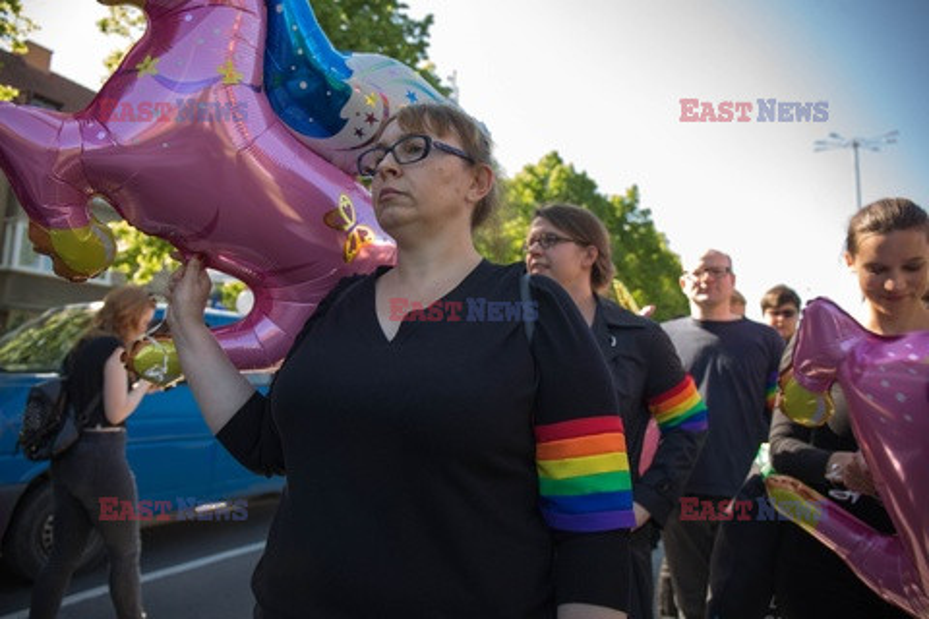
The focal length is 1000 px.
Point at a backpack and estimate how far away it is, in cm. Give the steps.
Position in the image: (51, 420)
Endpoints: (33, 461), (66, 364)
Apparent span = √((66 - 33)² + (461 - 364)²) = 102 px
Actual span ≈ 37.0 cm
Depth = focal length · actual span / apparent span = 1000 · 37.0 / 102 = 362.7 cm
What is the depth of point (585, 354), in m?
1.886
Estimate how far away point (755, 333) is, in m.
4.031
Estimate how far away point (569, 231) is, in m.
3.039
